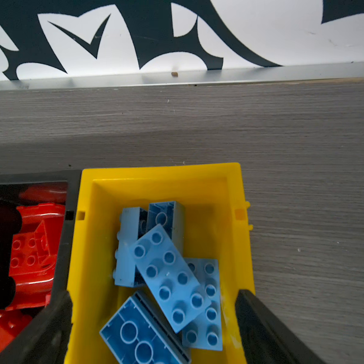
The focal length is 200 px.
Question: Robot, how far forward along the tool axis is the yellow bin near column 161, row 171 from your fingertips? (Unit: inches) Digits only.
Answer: 3.0

